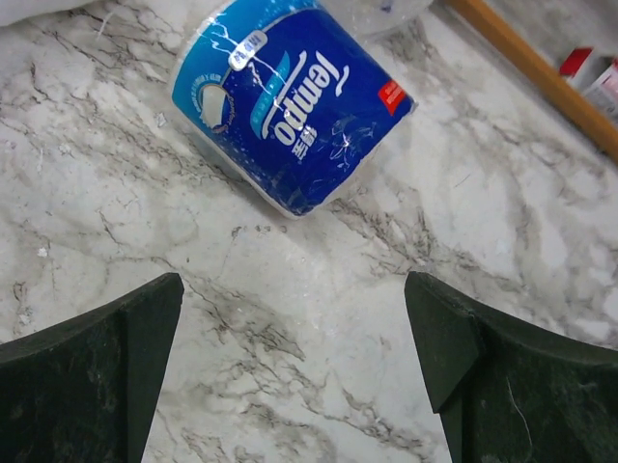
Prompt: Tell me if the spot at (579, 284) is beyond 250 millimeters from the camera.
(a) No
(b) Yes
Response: b

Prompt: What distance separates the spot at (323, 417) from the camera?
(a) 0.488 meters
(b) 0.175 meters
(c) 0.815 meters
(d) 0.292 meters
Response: d

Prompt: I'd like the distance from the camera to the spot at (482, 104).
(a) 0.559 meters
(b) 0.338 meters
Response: b

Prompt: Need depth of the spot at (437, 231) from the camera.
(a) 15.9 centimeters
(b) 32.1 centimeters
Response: b

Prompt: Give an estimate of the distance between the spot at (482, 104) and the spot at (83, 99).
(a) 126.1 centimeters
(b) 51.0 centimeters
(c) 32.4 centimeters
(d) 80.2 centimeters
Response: c

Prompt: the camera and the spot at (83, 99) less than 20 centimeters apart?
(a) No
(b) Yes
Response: a

